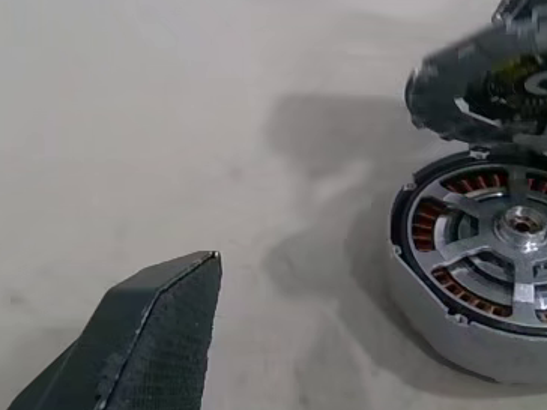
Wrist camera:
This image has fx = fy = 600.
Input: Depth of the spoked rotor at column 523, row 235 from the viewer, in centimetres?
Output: 18.0 centimetres.
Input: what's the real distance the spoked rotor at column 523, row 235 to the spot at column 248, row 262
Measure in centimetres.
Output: 9.6 centimetres.
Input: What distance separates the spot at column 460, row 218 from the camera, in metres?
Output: 0.190 metres.
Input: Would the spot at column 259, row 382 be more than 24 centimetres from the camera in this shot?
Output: No.
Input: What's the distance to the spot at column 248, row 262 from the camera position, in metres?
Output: 0.218 metres.
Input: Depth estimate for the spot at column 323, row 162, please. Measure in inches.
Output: 10.2 inches.
